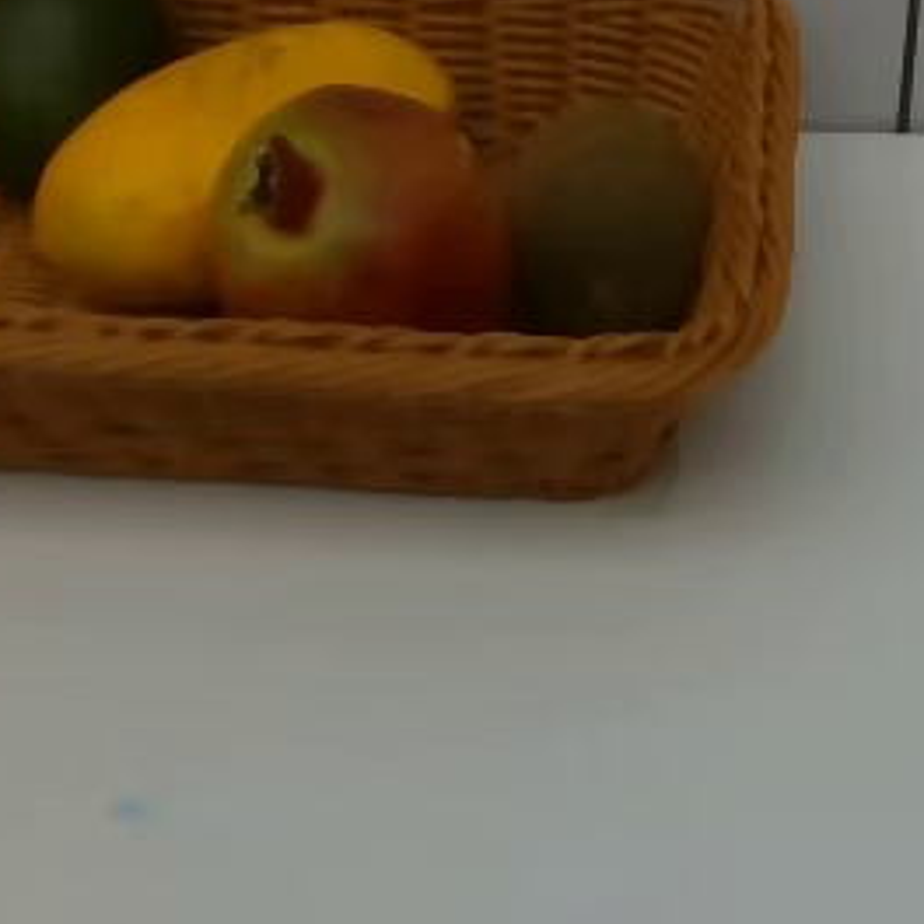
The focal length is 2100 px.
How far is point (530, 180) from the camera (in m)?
0.559
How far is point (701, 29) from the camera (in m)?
0.633
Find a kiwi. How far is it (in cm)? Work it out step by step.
Location: (607, 190)
Endpoints: (512, 218), (708, 218)
Apparent span = 708 - 512 = 196 px
Physical span ≈ 5.2 cm
Distance = focal length * physical span / apparent span = 2100 * 5.2 / 196 = 55.7 cm
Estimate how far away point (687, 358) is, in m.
0.501
